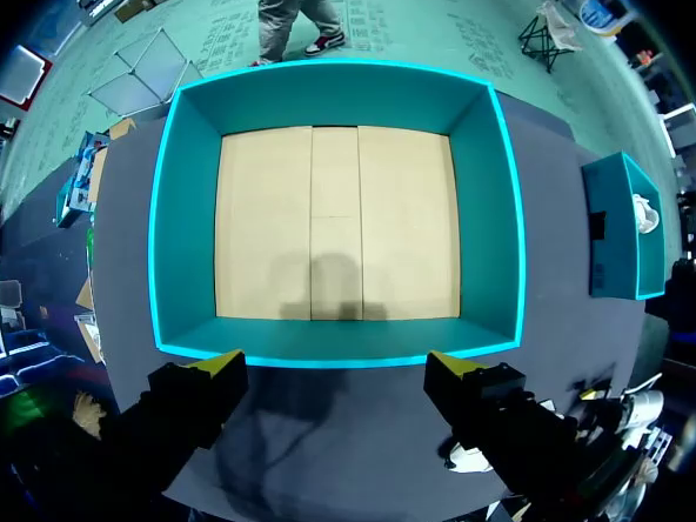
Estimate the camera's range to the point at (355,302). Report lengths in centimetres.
Approx. 32.6 centimetres

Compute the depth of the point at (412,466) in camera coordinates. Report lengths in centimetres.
Approx. 33.9 centimetres

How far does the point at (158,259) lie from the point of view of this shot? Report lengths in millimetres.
Approx. 190 millimetres

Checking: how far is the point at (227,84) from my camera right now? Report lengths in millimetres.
Approx. 195 millimetres

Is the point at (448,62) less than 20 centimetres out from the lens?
Nope

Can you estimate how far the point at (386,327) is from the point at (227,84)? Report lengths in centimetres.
Approx. 33.8 centimetres

